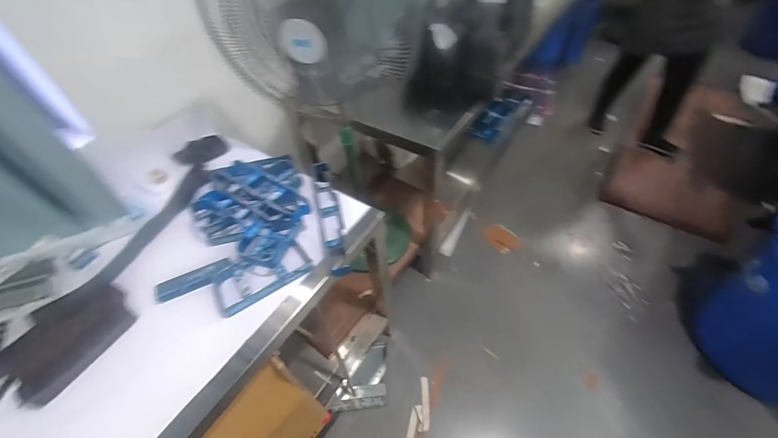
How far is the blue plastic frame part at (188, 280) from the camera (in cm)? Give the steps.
Opposite edges: (154, 293), (230, 264)
Actual size ≈ 18.8 cm
Size in the image = √((230 - 154)² + (293 - 264)²) = 81 px
Focal length ≈ 340 px
Distance = focal length × actual size / size in the image = 340 × 18.8 / 81 = 78.9 cm
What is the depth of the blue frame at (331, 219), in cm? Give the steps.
Opposite edges: (321, 162), (339, 276)
Actual size ≈ 30.6 cm
Size in the image = √((339 - 321)² + (276 - 162)²) = 115 px
Distance = focal length × actual size / size in the image = 340 × 30.6 / 115 = 90.5 cm
